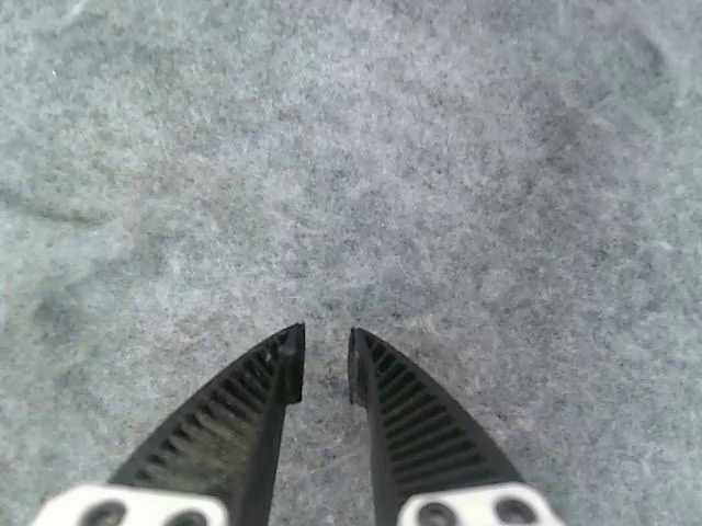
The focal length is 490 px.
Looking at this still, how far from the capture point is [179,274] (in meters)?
0.14

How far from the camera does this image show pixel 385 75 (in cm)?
14.7

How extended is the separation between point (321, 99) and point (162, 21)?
50 mm

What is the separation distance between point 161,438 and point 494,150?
116 mm

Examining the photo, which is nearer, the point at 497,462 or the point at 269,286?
the point at 497,462

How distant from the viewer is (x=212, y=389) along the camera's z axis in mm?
97

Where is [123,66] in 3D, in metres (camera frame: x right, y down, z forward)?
(-0.067, -0.056, 0.139)

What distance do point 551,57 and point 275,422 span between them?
0.13 meters

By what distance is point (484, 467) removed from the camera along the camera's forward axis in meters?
0.09

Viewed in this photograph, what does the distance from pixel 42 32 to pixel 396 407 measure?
0.452 feet

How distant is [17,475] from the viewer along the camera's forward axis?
0.13 metres

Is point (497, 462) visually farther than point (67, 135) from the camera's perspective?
No

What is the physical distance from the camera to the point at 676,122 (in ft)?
0.51

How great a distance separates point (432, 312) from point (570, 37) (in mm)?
95

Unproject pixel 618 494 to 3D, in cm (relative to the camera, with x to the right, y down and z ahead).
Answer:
(7.4, 6.6, 14.2)

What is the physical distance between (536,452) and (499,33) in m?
0.12

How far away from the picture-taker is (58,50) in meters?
0.14

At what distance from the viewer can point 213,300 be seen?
136 millimetres

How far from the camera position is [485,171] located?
0.481ft

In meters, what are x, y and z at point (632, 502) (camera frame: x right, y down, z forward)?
(0.078, 0.069, 0.142)
